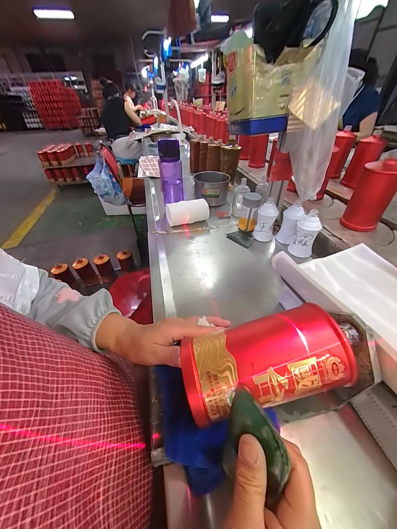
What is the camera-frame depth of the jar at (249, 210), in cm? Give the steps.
Edge pixels: (253, 192), (244, 232)
Real size across the line of sight ≈ 12.3 cm
Size in pixels = sqrt((253 - 244)^2 + (232 - 192)^2) = 41 px
Focal length ≈ 200 px
Depth = focal length * real size / size in pixels = 200 * 12.3 / 41 = 60.0 cm
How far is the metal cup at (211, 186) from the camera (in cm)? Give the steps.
Edge pixels: (193, 178), (230, 178)
Real size across the line of sight ≈ 14.5 cm
Size in pixels = 230 - 193 = 37 px
Depth = focal length * real size / size in pixels = 200 * 14.5 / 37 = 78.4 cm
